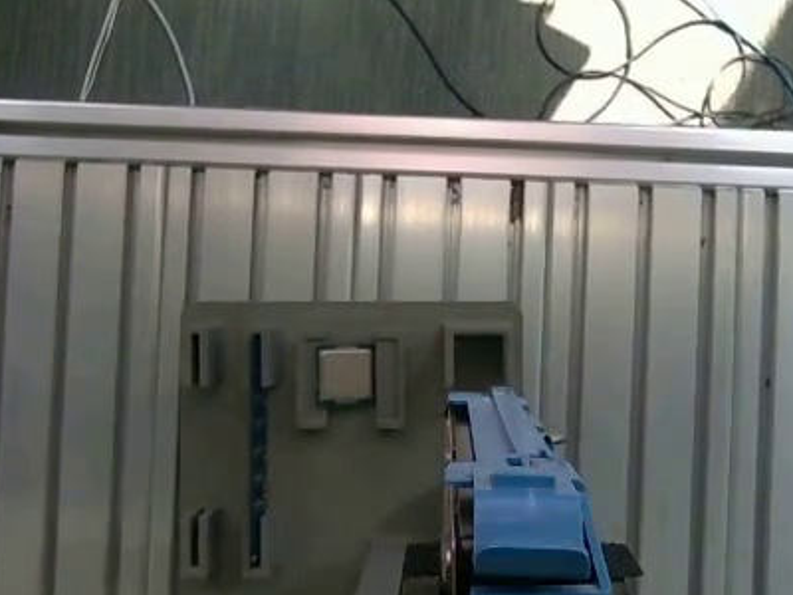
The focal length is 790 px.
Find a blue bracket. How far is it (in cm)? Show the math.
Location: (542, 584)
Edge pixels: (474, 573), (604, 560)
Span in pixels = sqrt((604 - 474)**2 + (573 - 560)**2) = 131 px
Actual span ~ 2.1 cm
Distance = focal length * actual span / span in pixels = 790 * 2.1 / 131 = 12.7 cm
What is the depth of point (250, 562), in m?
0.452
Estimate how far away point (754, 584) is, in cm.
48.5
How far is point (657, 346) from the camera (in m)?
0.489
